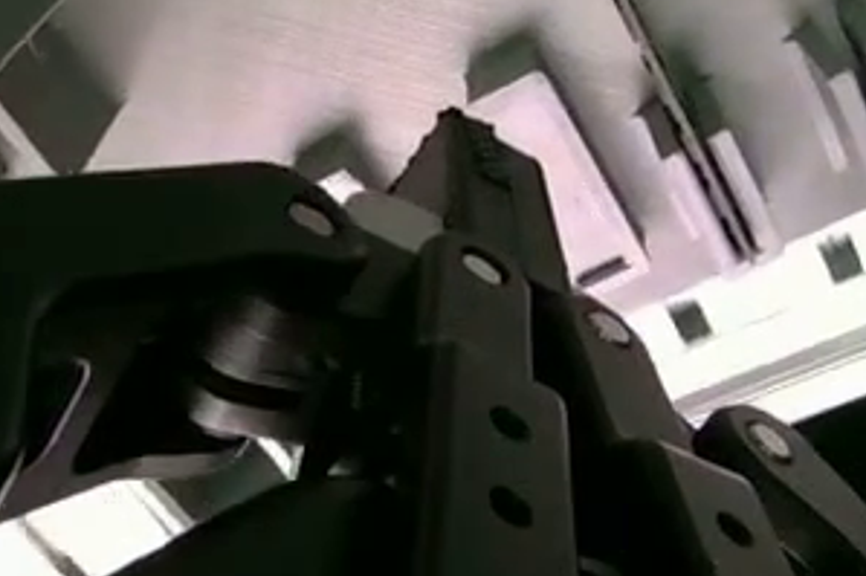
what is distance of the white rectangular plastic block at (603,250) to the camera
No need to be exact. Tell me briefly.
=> 26 centimeters.
